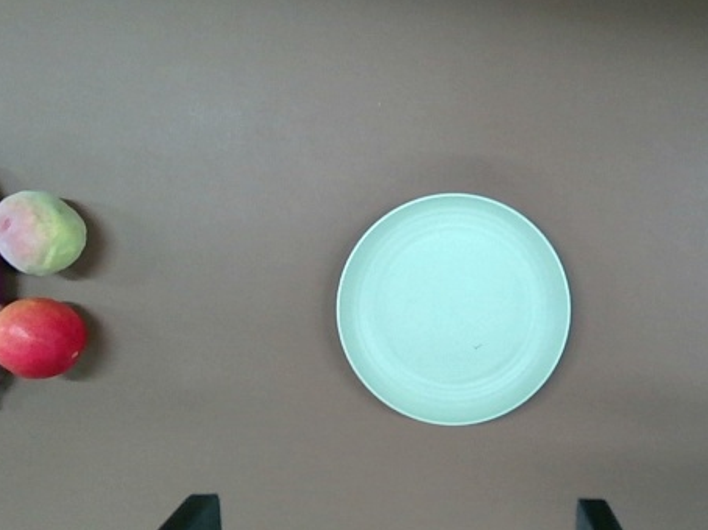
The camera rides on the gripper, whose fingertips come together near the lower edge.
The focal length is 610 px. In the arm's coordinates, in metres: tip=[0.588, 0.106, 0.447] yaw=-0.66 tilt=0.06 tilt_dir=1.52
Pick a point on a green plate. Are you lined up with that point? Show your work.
Green plate: pixel (451, 301)
Going straight down, the gripper lands at: (445, 324)
Gap right in the image ≈ 0.006 m
Gap up in the image ≈ 0.023 m
Image right, in the arm's axes = (cos(yaw), sin(yaw)) = (cos(-0.66), sin(-0.66)) = (0.790, -0.613)
Image up, in the arm's axes = (-sin(yaw), cos(yaw)) = (0.613, 0.790)
Move = gap right × image right + gap up × image up = 0.006 × (0.790, -0.613) + 0.023 × (0.613, 0.790) = (0.019, 0.014) m
New position = tip + move = (0.588, 0.106) + (0.019, 0.014) = (0.607, 0.120) m
Length of the move = √(0.019² + 0.014²) = 0.024 m
Lined up (within 0.02 m)? 0.024 ≥ 0.02, so no
